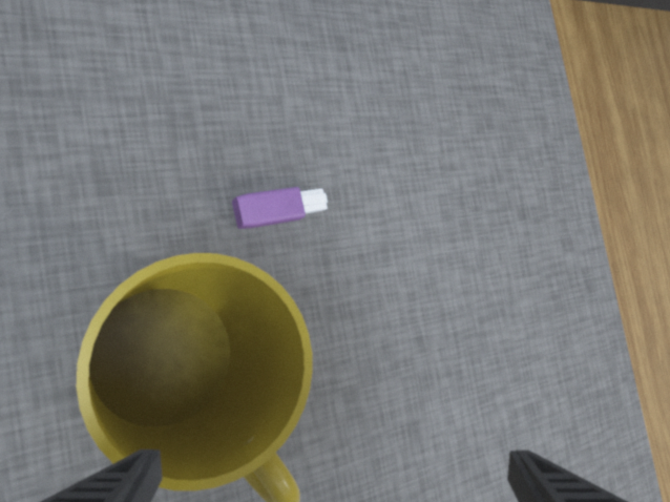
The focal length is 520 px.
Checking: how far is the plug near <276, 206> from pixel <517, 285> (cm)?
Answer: 18.4
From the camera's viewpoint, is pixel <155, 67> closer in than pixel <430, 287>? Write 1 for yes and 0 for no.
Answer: 1
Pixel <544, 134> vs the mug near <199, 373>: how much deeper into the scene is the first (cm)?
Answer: 13.7
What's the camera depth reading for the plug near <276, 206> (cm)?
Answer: 28.0
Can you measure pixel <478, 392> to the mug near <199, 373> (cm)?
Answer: 17.9
